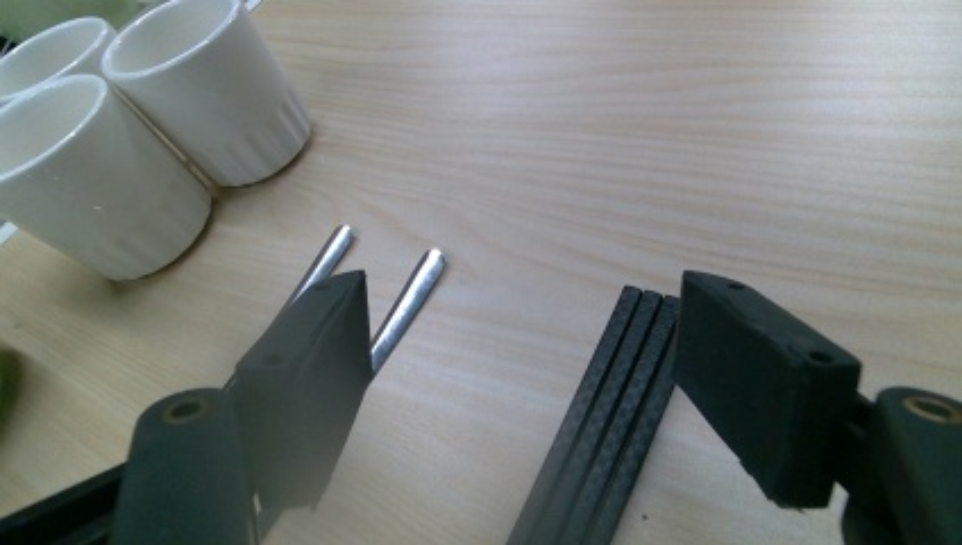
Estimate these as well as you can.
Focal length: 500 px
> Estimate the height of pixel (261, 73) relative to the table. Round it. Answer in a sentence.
Its height is 4 centimeters.
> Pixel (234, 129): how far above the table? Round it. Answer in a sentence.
It's 3 centimeters up.
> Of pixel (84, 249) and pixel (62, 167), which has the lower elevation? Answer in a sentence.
It's pixel (84, 249).
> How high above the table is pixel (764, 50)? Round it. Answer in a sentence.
It's 0 centimeters up.
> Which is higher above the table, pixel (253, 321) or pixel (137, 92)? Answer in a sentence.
Pixel (137, 92) is higher.
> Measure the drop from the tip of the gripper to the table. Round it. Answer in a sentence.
The drop is 5 centimeters.
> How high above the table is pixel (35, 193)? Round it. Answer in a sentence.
It's 6 centimeters up.
